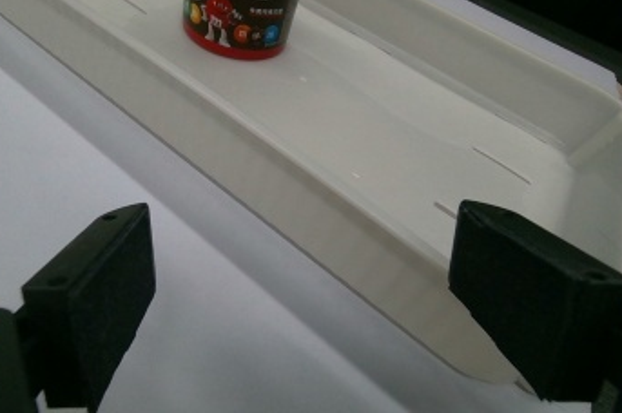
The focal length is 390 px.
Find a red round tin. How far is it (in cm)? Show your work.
Pixel: (240, 9)
Opposite edges: (184, 19), (291, 19)
Span in pixels = 291 - 184 = 107 px
True span: about 6.0 cm
Distance = focal length * true span / span in pixels = 390 * 6.0 / 107 = 21.9 cm
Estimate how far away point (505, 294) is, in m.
0.08
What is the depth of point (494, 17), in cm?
39.9
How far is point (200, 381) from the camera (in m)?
0.12
